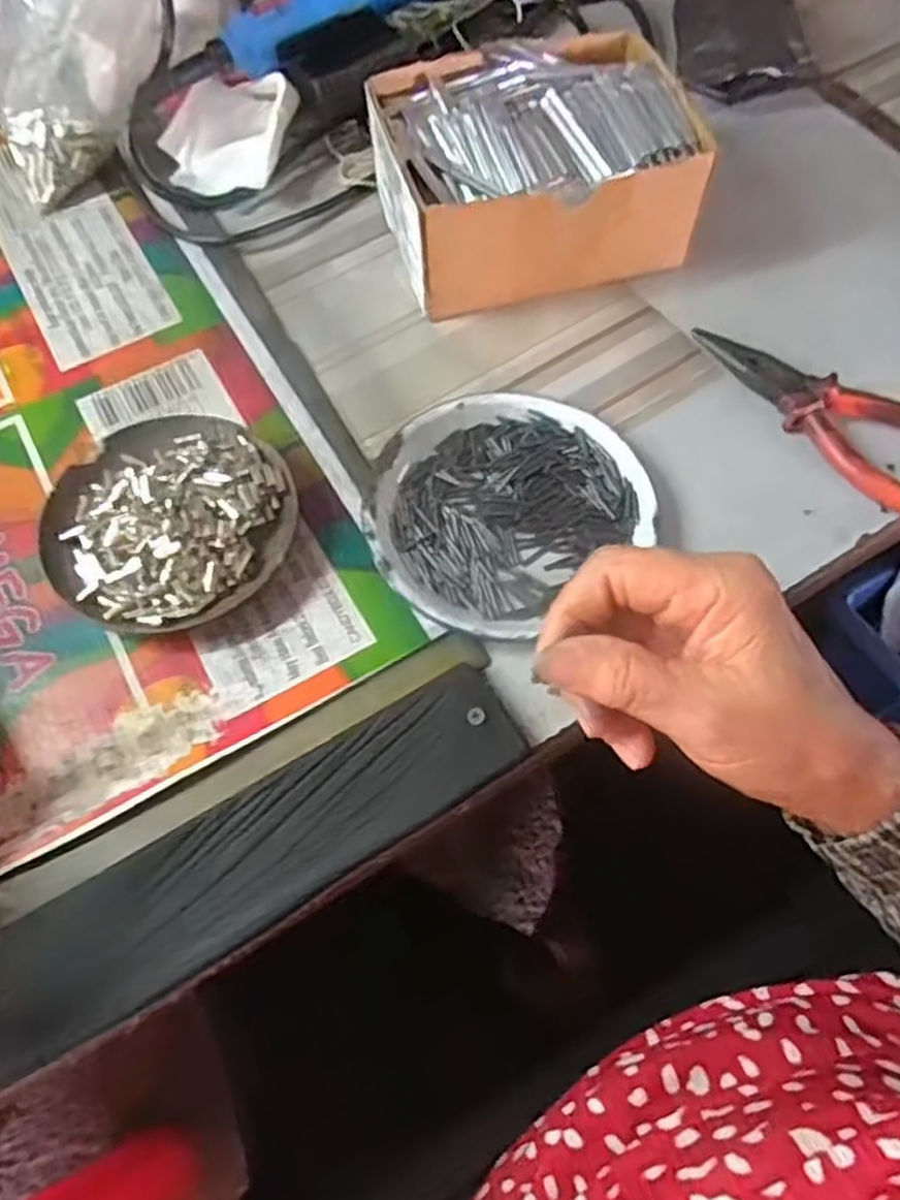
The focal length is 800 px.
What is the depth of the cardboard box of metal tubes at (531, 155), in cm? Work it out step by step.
Edge pixels: (381, 206), (711, 133)
Actual size ≈ 19.1 cm
Size in the image = √((711 − 381)² + (206 − 133)²) = 338 px
Distance from the camera = focal length × actual size ÷ size in the image = 800 × 19.1 ÷ 338 = 45.2 cm
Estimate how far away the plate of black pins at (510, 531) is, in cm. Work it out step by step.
Edge pixels: (362, 517), (657, 517)
Actual size ≈ 14.2 cm
Size in the image = 657 − 362 = 295 px
Distance from the camera = focal length × actual size ÷ size in the image = 800 × 14.2 ÷ 295 = 38.5 cm
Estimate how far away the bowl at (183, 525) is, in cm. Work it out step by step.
Edge pixels: (38, 525), (297, 525)
Actual size ≈ 12.1 cm
Size in the image = 297 − 38 = 259 px
Distance from the camera = focal length × actual size ÷ size in the image = 800 × 12.1 ÷ 259 = 37.4 cm
